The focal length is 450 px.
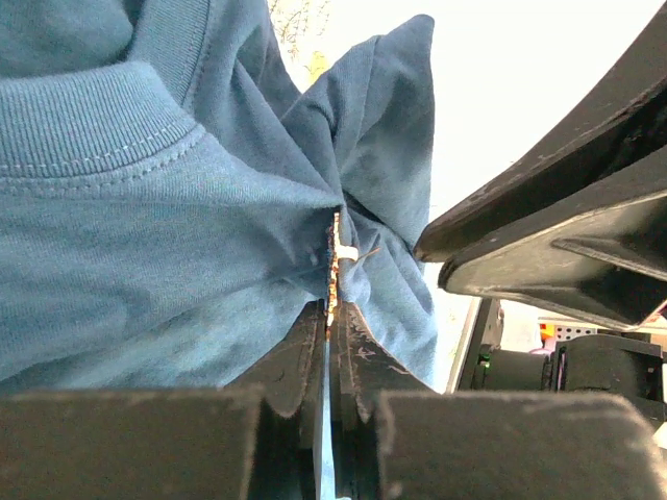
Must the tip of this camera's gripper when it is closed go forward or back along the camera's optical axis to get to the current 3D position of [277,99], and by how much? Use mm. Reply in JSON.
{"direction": "forward", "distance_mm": 27}

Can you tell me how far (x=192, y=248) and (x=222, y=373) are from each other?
57mm

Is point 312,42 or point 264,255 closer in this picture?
point 264,255

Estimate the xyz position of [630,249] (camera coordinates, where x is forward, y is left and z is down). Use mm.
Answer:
(142, -95, 0)

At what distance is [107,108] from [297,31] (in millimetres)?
131

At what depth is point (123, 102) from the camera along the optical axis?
3.89 inches

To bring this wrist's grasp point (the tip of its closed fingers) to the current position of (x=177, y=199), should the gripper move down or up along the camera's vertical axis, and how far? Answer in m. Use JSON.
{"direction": "up", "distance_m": 0.033}

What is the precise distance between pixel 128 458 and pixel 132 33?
133mm

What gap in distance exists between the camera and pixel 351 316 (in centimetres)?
12.2

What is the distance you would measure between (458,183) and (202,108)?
0.297m

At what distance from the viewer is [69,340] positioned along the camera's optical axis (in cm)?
11.1

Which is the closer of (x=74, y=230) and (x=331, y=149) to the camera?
(x=74, y=230)

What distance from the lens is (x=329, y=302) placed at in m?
0.133

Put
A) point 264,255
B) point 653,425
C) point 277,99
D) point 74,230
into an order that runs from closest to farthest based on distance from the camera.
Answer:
point 74,230 < point 264,255 < point 277,99 < point 653,425

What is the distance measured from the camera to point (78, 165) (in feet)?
0.305

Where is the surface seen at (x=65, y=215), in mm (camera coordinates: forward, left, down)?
(100, 60, -8)

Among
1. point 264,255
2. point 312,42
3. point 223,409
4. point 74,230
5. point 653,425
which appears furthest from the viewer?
point 653,425

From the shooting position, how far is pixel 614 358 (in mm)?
355

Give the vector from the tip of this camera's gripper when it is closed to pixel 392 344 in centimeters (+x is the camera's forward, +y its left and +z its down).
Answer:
(7.5, -3.0, 2.7)

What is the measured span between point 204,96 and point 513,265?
10.9 cm

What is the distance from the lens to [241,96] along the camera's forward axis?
0.149 meters

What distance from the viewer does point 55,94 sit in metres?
0.092

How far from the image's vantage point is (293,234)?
0.471 ft

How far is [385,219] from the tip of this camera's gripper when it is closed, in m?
0.065

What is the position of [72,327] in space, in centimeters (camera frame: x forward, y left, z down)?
(11.1, 6.5, 1.9)

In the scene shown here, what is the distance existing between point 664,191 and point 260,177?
109 millimetres

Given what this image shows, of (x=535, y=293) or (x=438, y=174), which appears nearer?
(x=535, y=293)
